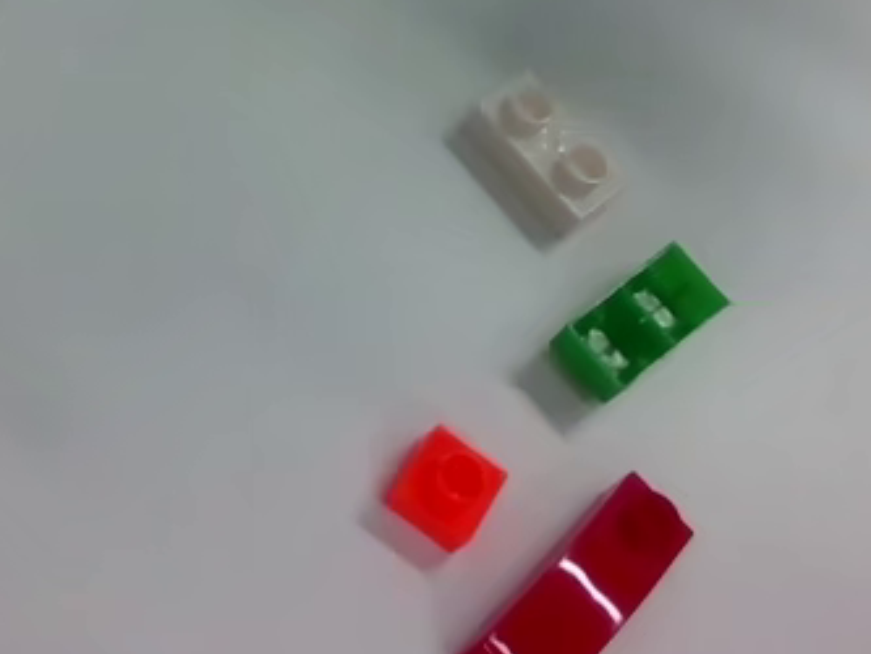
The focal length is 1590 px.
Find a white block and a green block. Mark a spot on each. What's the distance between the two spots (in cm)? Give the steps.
White block: at (558, 168), depth ~ 31.7 cm
Green block: at (668, 299), depth ~ 31.0 cm
Offset in the image plane ~ 3.2 cm
Depth offset = 31.7 - 31.0 = 0.7 cm
Distance = sqrt(offset in the image plane**2 + depth offset**2) = sqrt(3.2**2 + 0.7**2) = 3.3 cm
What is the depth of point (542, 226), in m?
0.321
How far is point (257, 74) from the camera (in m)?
0.324
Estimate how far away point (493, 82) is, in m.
0.335
